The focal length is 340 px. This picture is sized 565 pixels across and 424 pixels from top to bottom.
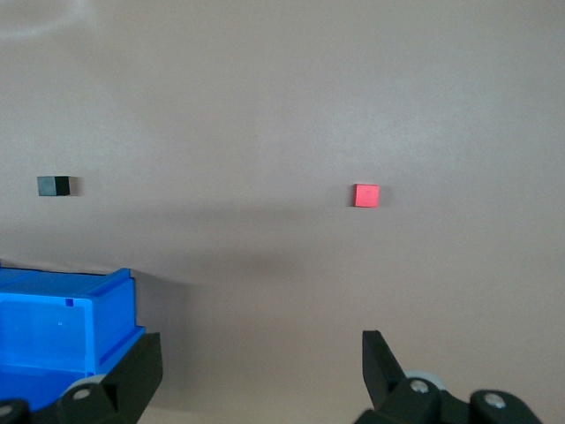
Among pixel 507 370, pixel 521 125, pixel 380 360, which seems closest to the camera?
pixel 380 360

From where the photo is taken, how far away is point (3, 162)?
649 mm

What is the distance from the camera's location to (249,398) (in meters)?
0.656

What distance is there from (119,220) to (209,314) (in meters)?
0.244

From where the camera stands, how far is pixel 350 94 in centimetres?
55.8

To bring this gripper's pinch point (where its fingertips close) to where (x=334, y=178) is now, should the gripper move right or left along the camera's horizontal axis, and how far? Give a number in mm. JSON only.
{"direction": "right", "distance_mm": 95}

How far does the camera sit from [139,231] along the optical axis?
2.083 ft

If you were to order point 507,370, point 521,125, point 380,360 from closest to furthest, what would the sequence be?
point 380,360, point 521,125, point 507,370

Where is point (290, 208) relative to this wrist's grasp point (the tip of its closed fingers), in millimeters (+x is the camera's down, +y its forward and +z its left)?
(-69, 432, -20)

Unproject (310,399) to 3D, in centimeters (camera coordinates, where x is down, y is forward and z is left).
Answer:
(35.2, 64.1, -4.8)

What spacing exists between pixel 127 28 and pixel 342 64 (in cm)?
37.6

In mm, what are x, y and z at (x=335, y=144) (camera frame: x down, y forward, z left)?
(-115, 572, -84)

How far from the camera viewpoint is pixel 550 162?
1.757 ft

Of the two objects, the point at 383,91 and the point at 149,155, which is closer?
the point at 383,91

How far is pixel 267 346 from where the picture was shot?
63.7 centimetres

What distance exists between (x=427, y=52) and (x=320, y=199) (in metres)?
0.288

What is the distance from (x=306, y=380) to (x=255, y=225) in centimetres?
30.7

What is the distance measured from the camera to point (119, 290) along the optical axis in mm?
596

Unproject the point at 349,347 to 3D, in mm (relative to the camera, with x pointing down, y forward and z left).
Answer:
(244, 618, -117)

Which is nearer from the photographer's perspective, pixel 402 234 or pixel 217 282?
pixel 402 234

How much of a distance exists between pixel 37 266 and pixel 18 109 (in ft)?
0.991

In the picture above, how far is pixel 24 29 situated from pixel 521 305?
993 mm

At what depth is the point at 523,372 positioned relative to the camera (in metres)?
0.586

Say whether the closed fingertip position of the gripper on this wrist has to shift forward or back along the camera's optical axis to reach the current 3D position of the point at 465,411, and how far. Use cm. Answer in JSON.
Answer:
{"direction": "back", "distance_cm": 6.5}

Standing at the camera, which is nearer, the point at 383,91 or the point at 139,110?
the point at 383,91

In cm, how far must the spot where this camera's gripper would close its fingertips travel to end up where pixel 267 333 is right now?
49.8

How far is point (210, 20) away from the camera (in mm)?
568
